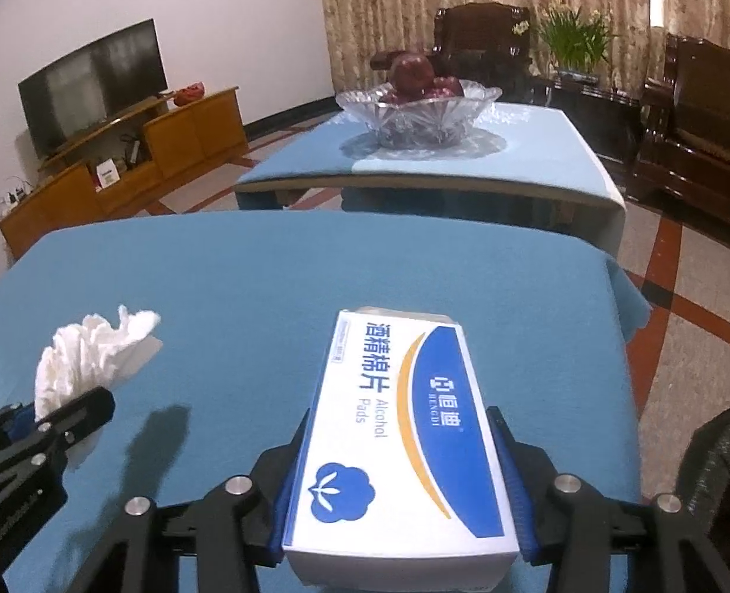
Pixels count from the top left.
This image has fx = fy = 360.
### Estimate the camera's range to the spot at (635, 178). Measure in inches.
The depth is 51.4 in.

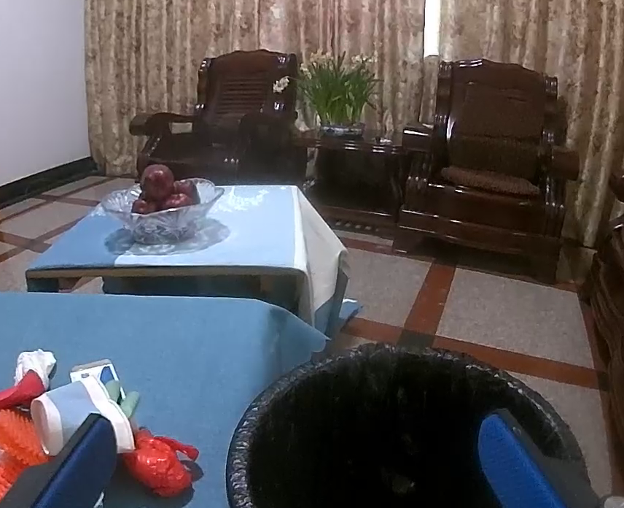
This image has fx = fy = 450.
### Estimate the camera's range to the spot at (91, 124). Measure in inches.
The depth is 149.6 in.

